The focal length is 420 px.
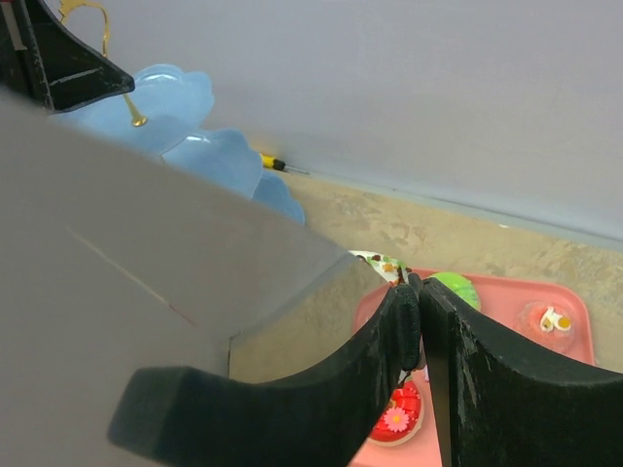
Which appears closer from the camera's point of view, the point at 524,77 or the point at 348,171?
the point at 524,77

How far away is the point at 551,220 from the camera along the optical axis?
0.509m

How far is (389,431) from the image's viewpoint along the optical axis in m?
0.356

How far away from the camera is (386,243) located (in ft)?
1.720

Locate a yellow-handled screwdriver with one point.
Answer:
(273, 163)

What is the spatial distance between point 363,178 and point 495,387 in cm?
56.4

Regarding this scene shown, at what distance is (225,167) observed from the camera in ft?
1.440

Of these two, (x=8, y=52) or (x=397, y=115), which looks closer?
(x=8, y=52)

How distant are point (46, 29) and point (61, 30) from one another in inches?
0.45

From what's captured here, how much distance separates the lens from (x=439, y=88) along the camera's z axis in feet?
1.508

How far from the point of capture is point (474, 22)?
39.1 cm

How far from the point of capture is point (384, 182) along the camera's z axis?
0.605m

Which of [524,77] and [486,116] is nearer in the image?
[524,77]

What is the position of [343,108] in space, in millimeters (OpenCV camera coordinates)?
(42, -162, 550)

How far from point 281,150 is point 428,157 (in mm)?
239

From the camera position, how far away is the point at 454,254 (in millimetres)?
495

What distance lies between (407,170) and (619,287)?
28.9cm

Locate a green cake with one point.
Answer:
(456,287)

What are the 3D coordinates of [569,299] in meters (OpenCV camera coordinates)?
(0.275, 0.070, 0.421)
